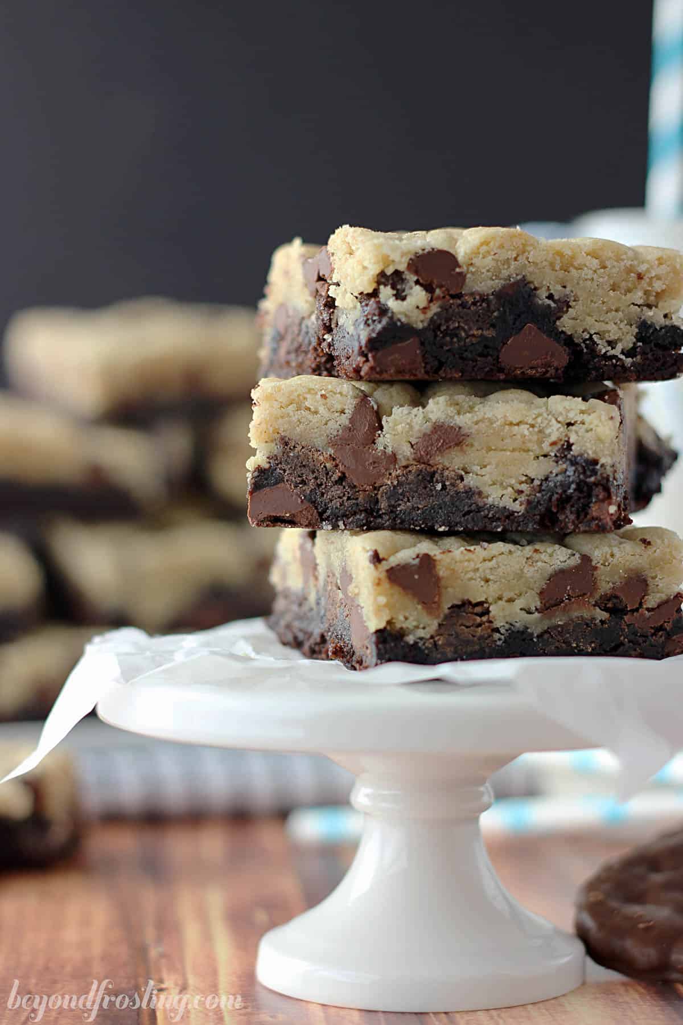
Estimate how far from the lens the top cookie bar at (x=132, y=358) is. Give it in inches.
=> 21.2 in.
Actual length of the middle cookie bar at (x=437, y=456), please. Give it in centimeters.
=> That's around 6.0 cm.
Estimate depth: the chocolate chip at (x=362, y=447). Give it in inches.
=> About 12.0 in.
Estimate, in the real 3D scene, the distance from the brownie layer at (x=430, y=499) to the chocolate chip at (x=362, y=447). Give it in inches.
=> About 0.5 in apart.
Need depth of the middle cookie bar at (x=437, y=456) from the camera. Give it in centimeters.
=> 30.4 cm or so.
